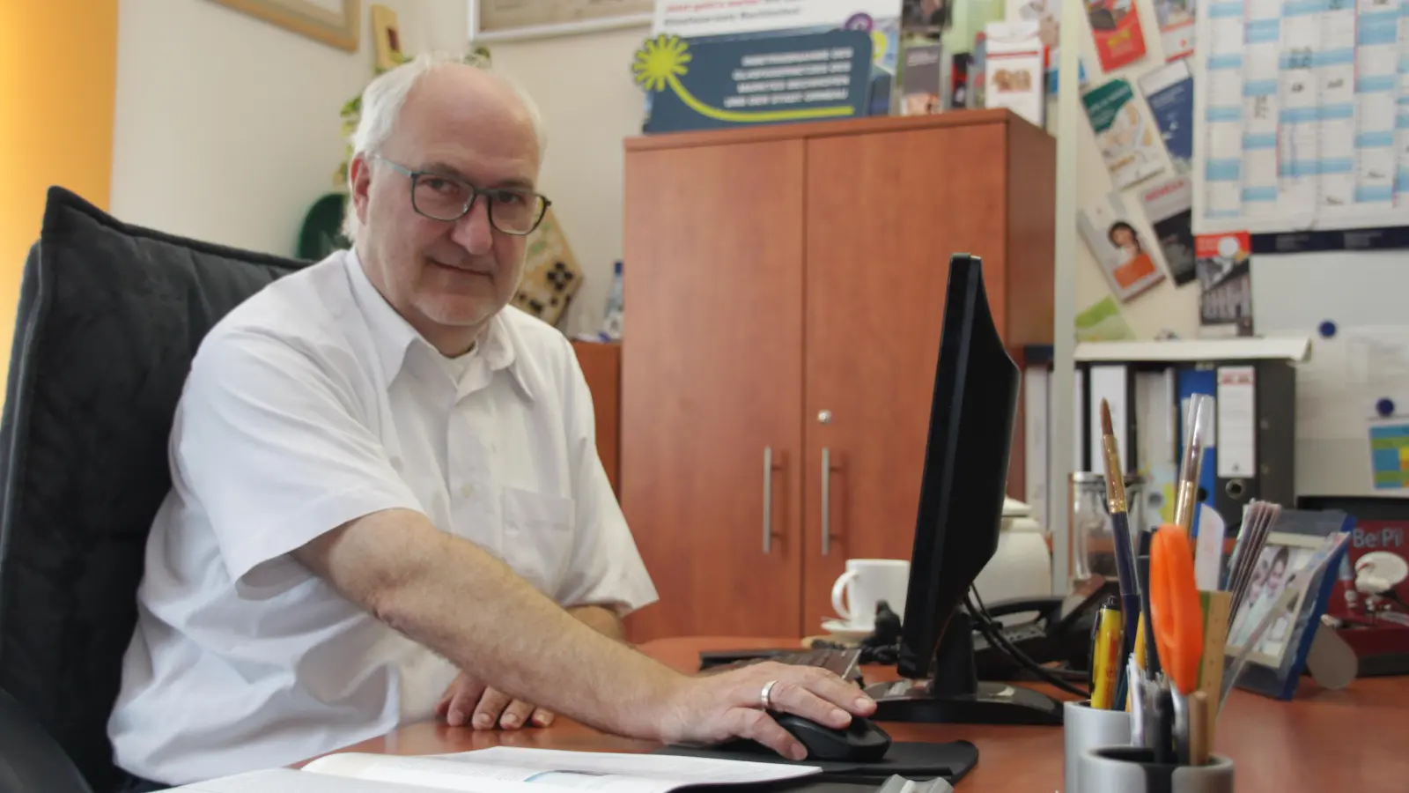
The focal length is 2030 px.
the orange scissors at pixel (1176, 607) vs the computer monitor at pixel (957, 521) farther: The computer monitor.
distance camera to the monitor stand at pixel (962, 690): 67.0in.
